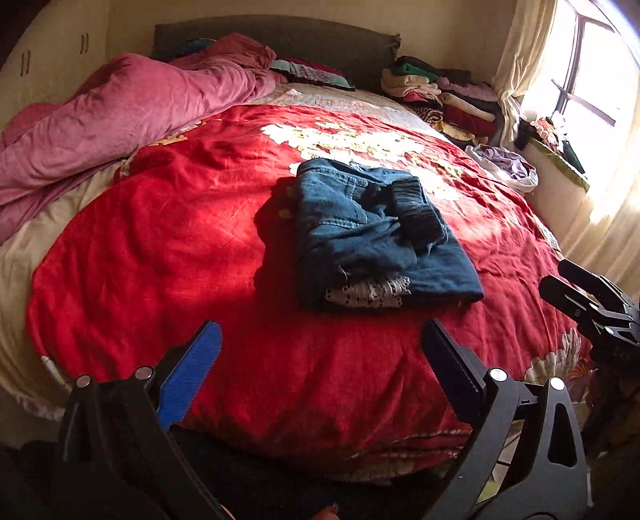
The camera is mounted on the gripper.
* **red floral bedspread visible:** Y
